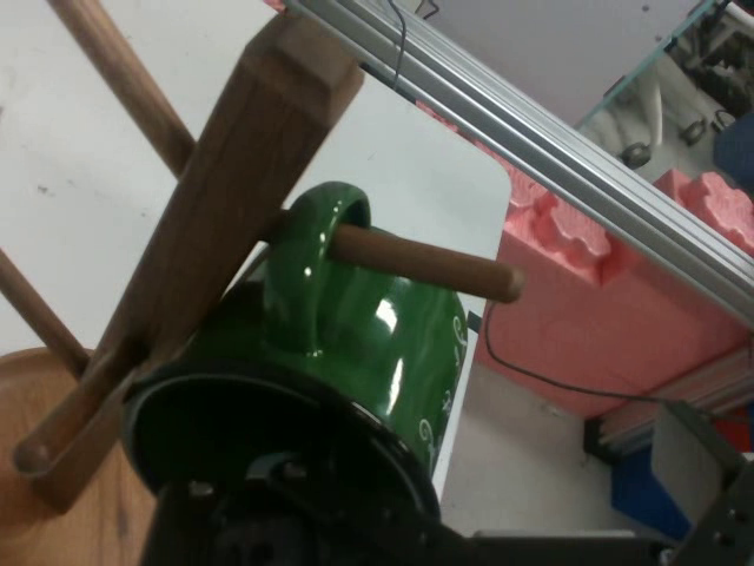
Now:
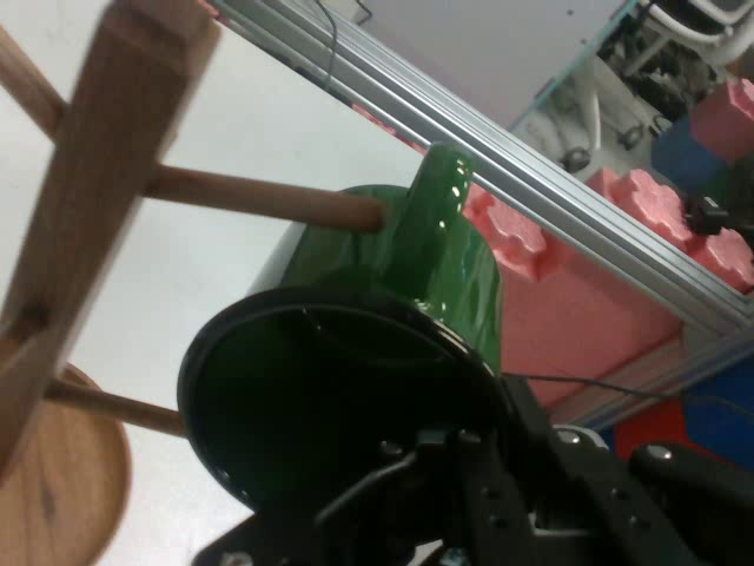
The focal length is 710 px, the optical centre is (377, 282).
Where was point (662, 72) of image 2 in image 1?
[726, 65]
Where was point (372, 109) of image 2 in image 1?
[436, 106]
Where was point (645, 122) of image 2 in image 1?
[707, 116]
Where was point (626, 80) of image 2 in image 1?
[688, 73]
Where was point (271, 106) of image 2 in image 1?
hidden
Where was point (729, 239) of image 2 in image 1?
out of view
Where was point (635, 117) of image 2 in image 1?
[698, 111]
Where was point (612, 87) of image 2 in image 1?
[674, 81]
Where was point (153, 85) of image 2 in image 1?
[292, 130]
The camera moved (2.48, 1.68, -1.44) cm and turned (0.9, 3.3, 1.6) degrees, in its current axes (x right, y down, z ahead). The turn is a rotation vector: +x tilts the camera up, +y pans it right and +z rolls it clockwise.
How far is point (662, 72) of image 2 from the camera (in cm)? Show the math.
Match in image 1: (726, 65)
Lens distortion: small
With the camera's turn undone = (726, 65) rotated by (-0.9, -3.3, -1.6) degrees = (669, 74)
Shift in x = 669 − 662 = 7 px, too small to triangulate
Depth ≈ 305.7 cm
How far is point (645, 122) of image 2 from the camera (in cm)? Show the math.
Match in image 1: (707, 116)
Lens distortion: small
With the camera's turn undone = (707, 116) rotated by (-0.9, -3.3, -1.6) degrees = (653, 123)
Shift in x = 653 − 645 = 8 px, too small to triangulate
Depth ≈ 270.7 cm
